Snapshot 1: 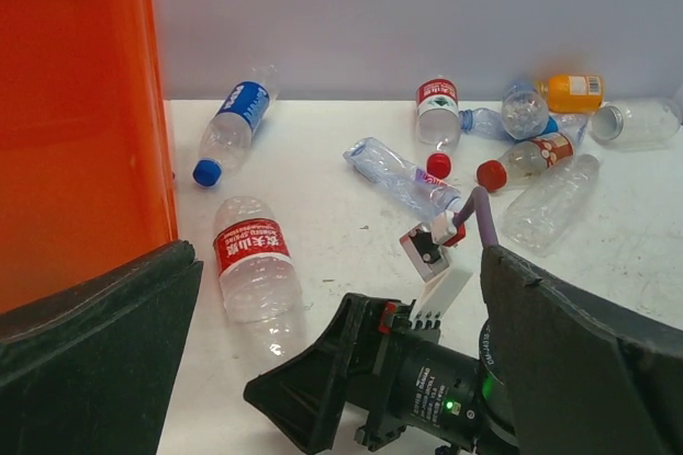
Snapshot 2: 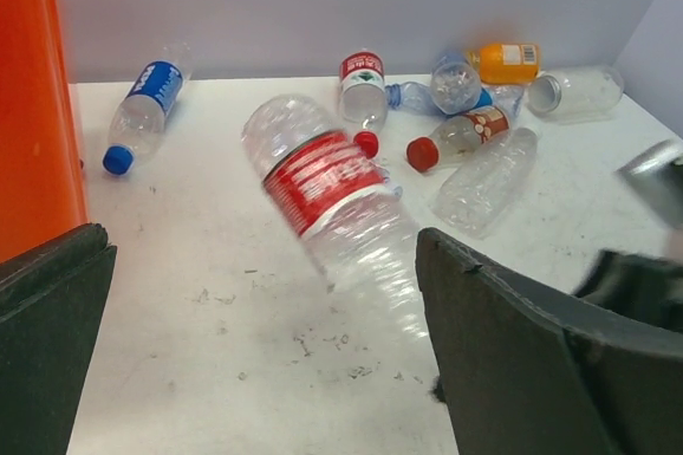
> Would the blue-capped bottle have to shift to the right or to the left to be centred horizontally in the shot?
Right.
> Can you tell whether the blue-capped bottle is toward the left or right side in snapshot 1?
Left.
